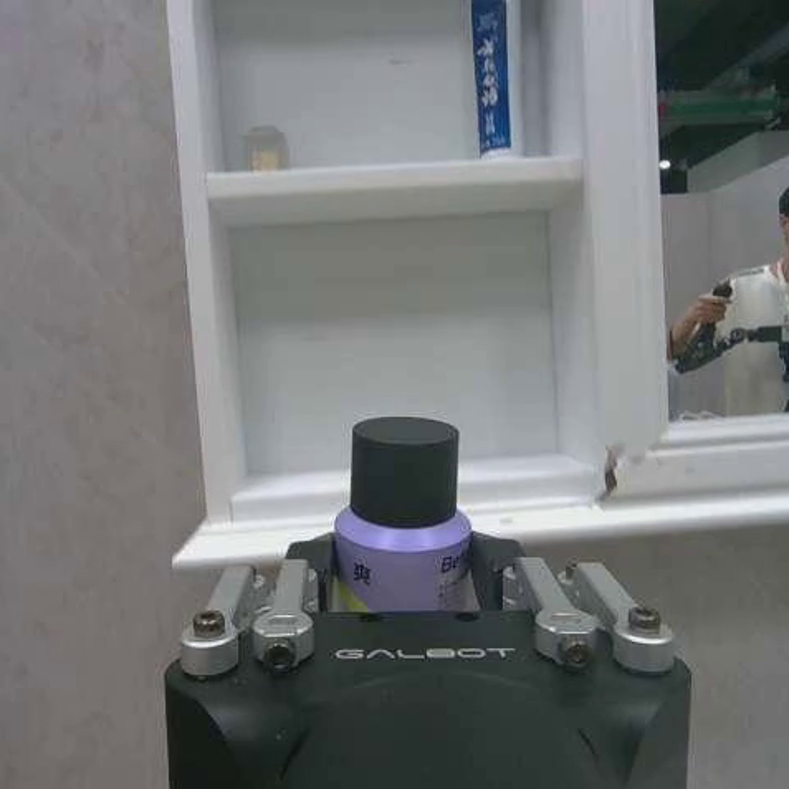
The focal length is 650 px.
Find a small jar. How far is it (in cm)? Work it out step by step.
Position in the image: (265, 149)
Endpoints: (245, 150), (285, 146)
Size in the image = √((285 − 245)² + (150 − 146)²) = 40 px
Physical size ≈ 2.9 cm
Depth = focal length × physical size ÷ size in the image = 650 × 2.9 ÷ 40 = 47.1 cm
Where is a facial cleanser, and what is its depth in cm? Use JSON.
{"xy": [492, 75], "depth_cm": 48.9}
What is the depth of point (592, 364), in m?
0.447
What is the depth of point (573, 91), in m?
0.446
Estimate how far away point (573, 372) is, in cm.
49.4
